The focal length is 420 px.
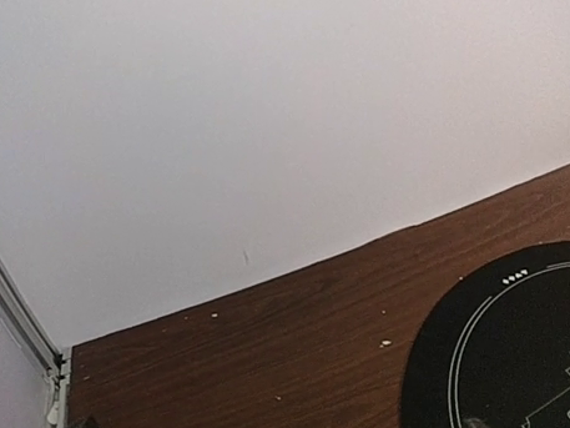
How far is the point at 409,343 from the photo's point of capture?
1.352 ft

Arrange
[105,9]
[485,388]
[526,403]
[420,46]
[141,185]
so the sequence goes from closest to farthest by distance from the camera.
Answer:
[526,403] → [485,388] → [105,9] → [141,185] → [420,46]

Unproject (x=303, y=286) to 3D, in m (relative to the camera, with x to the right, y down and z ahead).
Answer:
(0.024, 0.092, 0.530)

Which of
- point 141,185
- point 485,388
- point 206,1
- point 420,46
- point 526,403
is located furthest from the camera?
point 420,46

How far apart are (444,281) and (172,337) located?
340 millimetres

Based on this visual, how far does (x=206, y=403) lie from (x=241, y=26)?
40.0cm

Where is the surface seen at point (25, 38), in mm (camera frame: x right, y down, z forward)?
(-268, -187, 355)

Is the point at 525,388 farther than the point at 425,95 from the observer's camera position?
No

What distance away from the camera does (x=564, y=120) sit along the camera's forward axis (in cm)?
65.1

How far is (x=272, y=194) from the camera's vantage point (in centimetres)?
52.2

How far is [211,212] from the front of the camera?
0.506m

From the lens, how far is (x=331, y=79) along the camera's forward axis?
1.600 ft

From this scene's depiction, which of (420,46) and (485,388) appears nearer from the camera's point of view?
(485,388)

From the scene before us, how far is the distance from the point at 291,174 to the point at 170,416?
0.315m

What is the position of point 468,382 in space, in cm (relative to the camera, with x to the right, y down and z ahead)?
(17.5, 15.7, 35.0)

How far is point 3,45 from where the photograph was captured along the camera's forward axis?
348 millimetres

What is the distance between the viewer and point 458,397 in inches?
13.35

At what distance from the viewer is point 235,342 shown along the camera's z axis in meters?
0.461

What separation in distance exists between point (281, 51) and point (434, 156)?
0.273 m

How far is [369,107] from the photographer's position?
519 millimetres

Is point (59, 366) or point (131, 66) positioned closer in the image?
point (131, 66)

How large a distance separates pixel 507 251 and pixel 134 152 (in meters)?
0.483

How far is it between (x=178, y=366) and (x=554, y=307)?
0.432 metres
